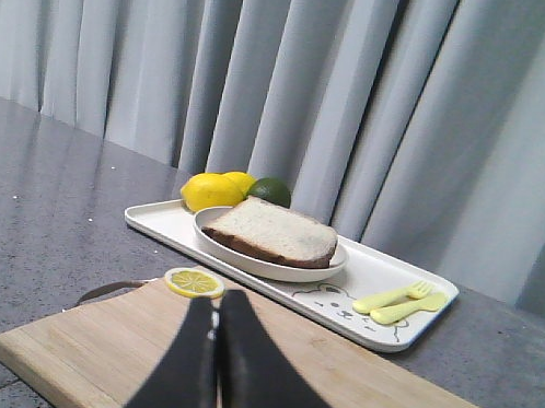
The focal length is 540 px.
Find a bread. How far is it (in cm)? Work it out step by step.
Location: (258, 229)
Edge pixels: (222, 215), (332, 255)
Size in the image = sqrt((332 - 222)^2 + (255 - 215)^2) = 117 px
Real size: about 13.8 cm
Depth = focal length * real size / size in the image = 540 * 13.8 / 117 = 63.7 cm
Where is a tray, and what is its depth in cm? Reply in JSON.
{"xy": [371, 270], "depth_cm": 70.1}
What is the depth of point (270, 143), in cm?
91.3
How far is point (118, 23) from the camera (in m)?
1.126
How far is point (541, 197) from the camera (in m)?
0.697
